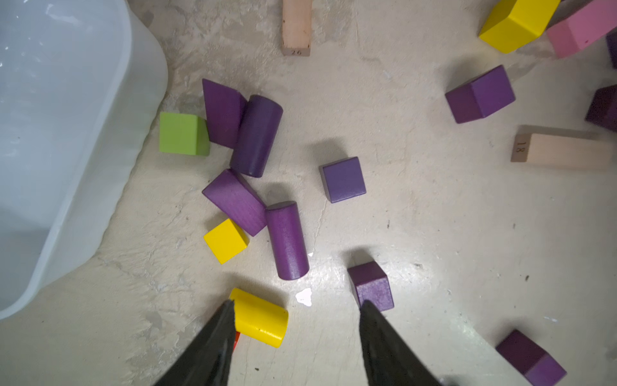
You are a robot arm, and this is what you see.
Within 3 centimeters, is the end effector aimed at the small cylinder at pixel (264, 111)? (yes/no)

no

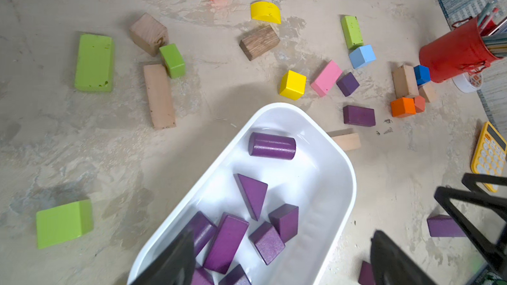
Within 3 centimeters, is the end effector aimed at the cylinder at pixel (267, 145)? (yes/no)

no

